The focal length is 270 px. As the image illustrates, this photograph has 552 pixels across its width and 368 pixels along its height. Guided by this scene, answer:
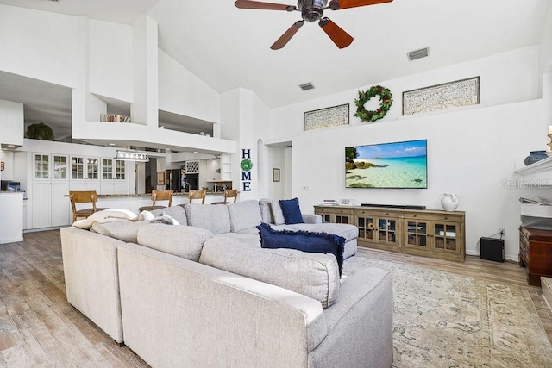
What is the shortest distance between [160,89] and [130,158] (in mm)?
1746

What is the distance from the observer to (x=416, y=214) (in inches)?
172

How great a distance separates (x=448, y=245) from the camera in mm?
4066

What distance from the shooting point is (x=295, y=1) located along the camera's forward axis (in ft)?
14.3

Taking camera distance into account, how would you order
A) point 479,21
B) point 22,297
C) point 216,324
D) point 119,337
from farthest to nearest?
point 479,21, point 22,297, point 119,337, point 216,324

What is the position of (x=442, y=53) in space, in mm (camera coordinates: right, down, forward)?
(2776, -2167, 4543)

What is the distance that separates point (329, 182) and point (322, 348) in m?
5.38

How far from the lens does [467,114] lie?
4371 millimetres

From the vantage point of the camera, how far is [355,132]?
5.67m

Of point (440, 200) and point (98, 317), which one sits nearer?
point (98, 317)

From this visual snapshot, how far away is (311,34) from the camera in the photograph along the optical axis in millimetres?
4895

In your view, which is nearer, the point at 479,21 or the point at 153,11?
the point at 479,21

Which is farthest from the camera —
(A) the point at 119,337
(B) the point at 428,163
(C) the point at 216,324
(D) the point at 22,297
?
(B) the point at 428,163

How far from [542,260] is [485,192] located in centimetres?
153

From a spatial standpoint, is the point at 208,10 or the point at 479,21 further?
the point at 208,10

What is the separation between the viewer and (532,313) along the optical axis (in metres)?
2.32

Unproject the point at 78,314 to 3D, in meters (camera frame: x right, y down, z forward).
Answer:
(-1.68, 1.11, 2.32)

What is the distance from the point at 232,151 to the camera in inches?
277

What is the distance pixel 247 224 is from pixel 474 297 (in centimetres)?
278

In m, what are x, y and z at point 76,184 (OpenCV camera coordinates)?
(-5.40, 0.02, 7.38)

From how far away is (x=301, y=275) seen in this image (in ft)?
3.47

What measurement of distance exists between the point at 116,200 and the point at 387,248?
4.98 metres

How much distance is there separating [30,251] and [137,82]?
363 centimetres
